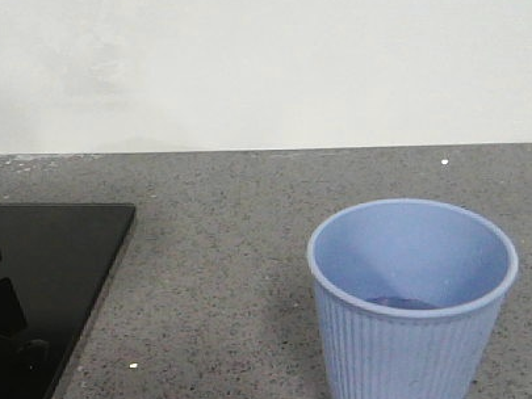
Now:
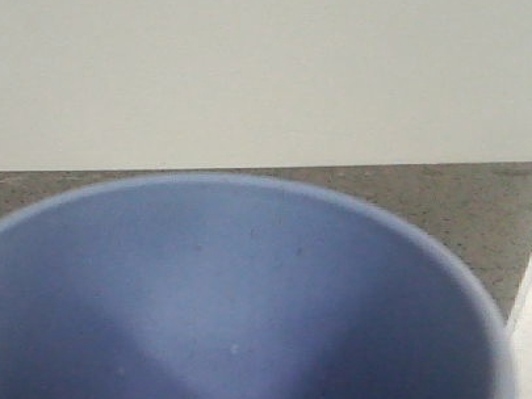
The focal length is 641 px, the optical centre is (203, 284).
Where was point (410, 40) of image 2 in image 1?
out of view
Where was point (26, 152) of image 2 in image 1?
[295, 134]
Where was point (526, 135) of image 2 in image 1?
out of view
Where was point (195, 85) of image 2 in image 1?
[415, 84]
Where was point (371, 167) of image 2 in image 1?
out of view
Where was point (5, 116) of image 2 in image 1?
[284, 111]
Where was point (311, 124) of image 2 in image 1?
[504, 107]
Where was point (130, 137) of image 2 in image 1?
[366, 121]
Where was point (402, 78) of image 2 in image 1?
out of view
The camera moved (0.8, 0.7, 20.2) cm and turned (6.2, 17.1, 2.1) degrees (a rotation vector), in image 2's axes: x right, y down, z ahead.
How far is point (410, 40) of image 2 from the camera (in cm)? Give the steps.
Same point in image 1: out of view, so can't triangulate
Estimated depth ≈ 36.2 cm
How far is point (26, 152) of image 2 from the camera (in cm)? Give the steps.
Same point in image 1: (295, 134)
Lens distortion: small
With the camera's turn undone = (295, 134) rotated by (-6.2, -17.1, -2.1) degrees = (98, 206)
Disparity in x = 98 − 26 = 72 px
Pixels from centre = 98 − 203 = -105 px
Depth = (focal length × move right − pixels from centre × move ahead) / disparity = (641 × 0.8 − (-105) × 20.2) / 72 = (512.8 − (-2121)) / 72 = 2633.8 / 72 = 36.6 cm
